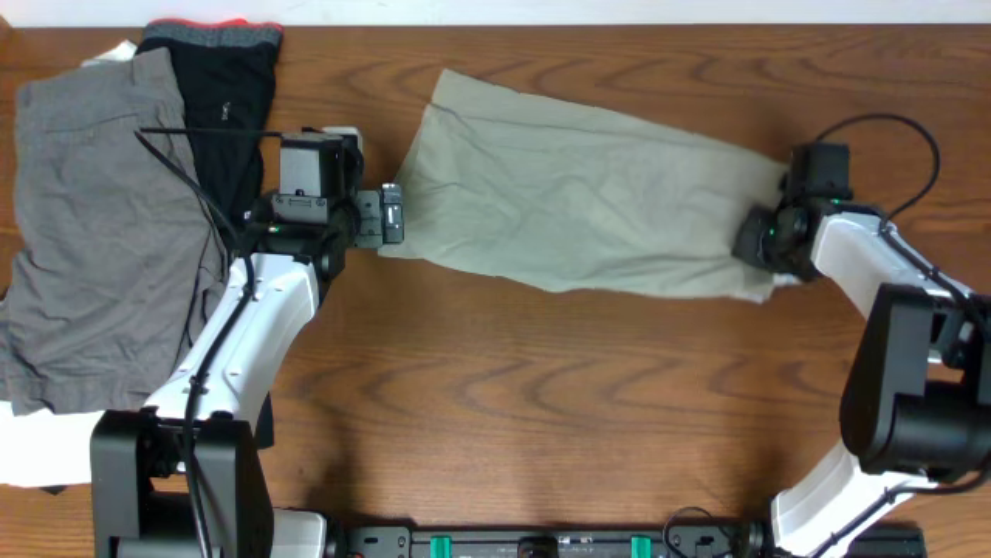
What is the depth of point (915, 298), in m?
0.484
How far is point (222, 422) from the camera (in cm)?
43.2
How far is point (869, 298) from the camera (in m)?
0.564
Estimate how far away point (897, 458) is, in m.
0.492
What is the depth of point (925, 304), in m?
0.482
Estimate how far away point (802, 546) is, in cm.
64.7
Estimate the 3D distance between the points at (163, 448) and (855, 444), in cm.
47.8
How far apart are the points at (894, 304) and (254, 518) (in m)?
0.450
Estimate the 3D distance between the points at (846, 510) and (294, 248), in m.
0.504
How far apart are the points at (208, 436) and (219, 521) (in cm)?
5.3
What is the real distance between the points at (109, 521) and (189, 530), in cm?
4.7
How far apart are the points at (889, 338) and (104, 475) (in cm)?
51.3
